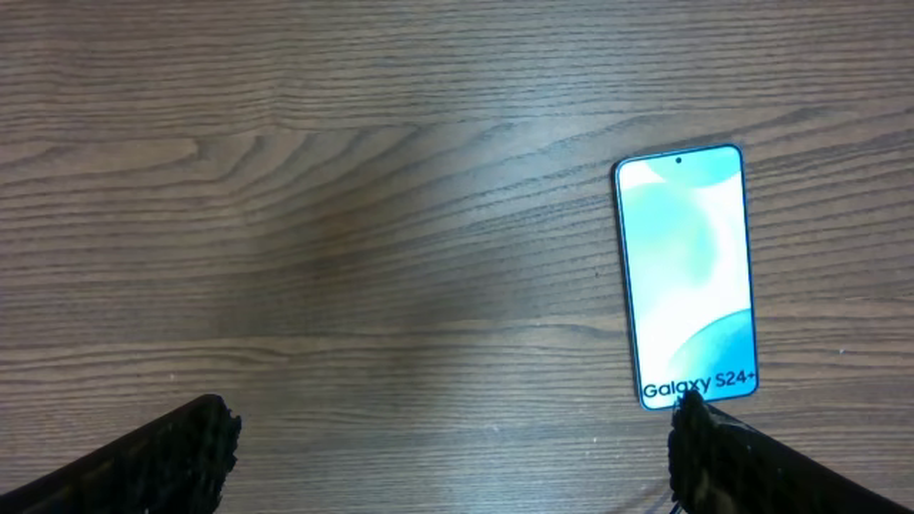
So is the phone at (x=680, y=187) left of the fingers, or right of them?
Answer: Right
Looking down the gripper's axis, how far ahead of the tips is the phone?
Answer: 0.19 m
